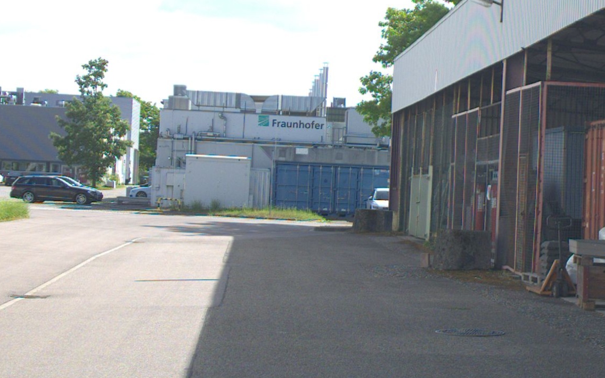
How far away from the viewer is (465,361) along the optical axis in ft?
52.3

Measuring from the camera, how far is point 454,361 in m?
15.9

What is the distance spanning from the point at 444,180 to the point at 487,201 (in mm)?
9651

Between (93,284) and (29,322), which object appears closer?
(29,322)

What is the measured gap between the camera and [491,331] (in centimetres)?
1910

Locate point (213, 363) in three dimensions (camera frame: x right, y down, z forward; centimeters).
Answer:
(-74, 145, 1520)

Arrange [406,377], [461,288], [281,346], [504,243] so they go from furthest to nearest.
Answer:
1. [504,243]
2. [461,288]
3. [281,346]
4. [406,377]

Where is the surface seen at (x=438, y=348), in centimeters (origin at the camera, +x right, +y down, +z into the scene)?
(127, 148, 1704)

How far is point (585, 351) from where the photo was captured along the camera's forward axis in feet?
56.7

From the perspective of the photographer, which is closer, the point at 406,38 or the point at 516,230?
the point at 516,230

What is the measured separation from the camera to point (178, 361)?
1526 centimetres

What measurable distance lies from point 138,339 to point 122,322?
2195 mm

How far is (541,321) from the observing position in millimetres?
20949

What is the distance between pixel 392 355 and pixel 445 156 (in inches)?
1328

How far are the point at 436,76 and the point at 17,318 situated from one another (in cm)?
3119

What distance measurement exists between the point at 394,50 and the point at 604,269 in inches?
1897

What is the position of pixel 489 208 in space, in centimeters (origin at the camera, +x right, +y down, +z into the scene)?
(407, 42, 3960)

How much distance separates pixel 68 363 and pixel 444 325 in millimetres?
5856

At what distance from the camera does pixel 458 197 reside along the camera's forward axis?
1847 inches

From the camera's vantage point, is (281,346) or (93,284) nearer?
(281,346)

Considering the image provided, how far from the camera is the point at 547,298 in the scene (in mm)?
25074

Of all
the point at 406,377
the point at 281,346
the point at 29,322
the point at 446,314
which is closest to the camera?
the point at 406,377

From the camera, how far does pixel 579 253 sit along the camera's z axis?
2783 cm
